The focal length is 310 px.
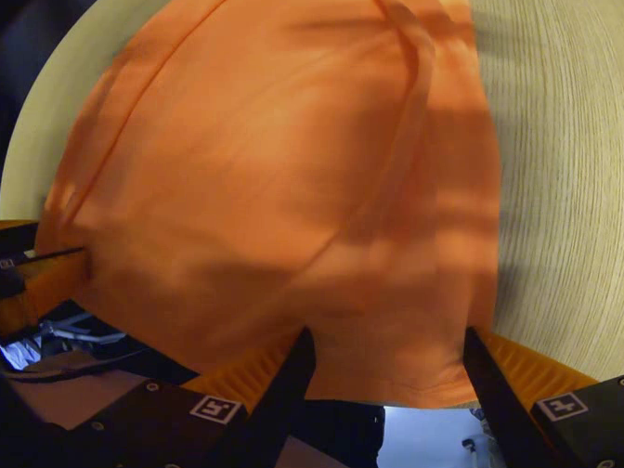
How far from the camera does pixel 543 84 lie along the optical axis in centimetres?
10.7

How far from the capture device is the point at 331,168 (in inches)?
5.25

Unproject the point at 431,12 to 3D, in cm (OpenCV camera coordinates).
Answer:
(5.9, -14.6, 11.7)

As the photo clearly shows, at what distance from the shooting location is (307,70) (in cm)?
13.2

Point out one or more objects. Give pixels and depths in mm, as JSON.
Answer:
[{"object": "shirt", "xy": [287, 151], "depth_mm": 137}]

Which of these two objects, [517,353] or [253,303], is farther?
[253,303]

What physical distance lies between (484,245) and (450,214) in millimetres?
23

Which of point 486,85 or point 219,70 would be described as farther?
point 219,70

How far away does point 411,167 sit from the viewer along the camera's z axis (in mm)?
124

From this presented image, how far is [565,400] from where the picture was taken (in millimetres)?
52

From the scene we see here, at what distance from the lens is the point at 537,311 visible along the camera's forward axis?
0.378 ft

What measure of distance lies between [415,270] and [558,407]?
0.089m

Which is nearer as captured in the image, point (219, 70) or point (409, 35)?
point (409, 35)

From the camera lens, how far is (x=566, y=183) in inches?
4.22

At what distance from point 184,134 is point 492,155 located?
0.163m

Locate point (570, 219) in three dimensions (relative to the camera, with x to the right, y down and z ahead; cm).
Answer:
(12.7, -0.6, 10.8)

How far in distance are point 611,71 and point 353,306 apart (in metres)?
0.241

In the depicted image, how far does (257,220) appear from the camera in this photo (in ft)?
0.466
